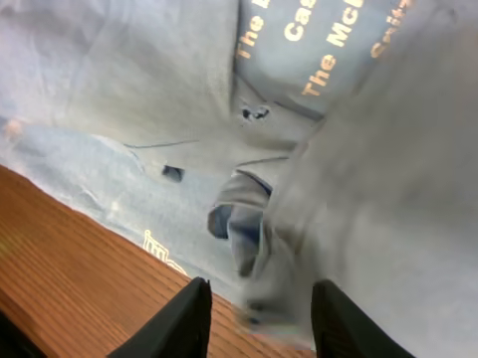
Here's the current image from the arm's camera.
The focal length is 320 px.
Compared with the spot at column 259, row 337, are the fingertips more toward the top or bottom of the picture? The fingertips are nearer the top of the picture than the spot at column 259, row 337.
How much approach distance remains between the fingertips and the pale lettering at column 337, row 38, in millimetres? The pale lettering at column 337, row 38: 82 millimetres.
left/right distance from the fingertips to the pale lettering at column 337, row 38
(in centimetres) 3 centimetres right or so.
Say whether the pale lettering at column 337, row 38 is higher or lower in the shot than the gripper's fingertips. In the shot, the pale lettering at column 337, row 38 appears higher than the gripper's fingertips.
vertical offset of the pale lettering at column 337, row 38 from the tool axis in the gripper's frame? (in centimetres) Move 7 centimetres up.
